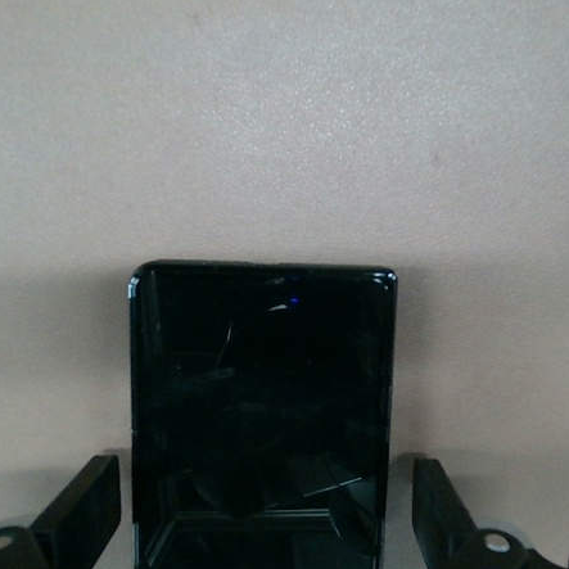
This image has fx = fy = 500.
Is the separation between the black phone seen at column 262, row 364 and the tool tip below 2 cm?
no
